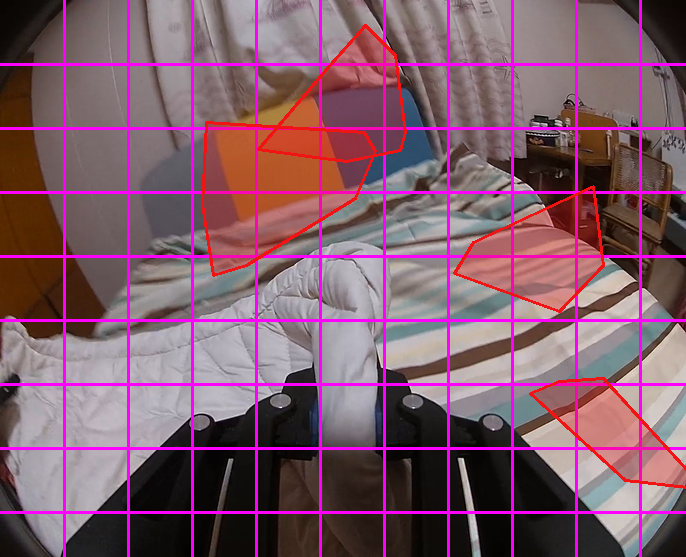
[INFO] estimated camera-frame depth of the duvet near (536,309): 0.22 m.
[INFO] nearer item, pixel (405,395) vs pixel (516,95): Pixel (405,395).
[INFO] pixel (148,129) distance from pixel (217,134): 0.50 m.
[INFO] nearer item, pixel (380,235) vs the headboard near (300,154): Pixel (380,235).
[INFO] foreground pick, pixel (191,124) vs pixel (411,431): Pixel (411,431).
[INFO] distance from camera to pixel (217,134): 0.77 m.
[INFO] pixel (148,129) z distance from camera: 0.83 m.
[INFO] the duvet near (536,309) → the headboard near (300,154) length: 0.83 m.
